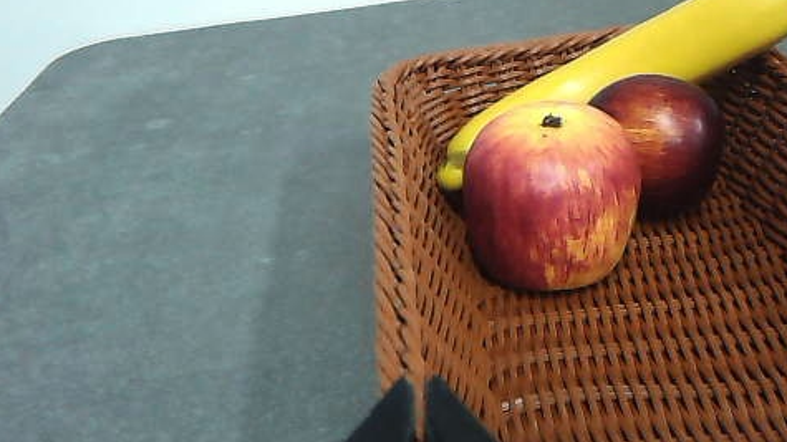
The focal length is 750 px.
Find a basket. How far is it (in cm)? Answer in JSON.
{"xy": [733, 391], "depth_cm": 25.5}
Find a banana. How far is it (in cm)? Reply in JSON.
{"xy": [733, 20], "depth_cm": 33.6}
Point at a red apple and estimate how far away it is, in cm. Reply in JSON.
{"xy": [552, 169], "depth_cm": 27.1}
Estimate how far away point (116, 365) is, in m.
0.312
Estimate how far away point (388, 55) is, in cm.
59.1
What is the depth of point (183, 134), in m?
0.497
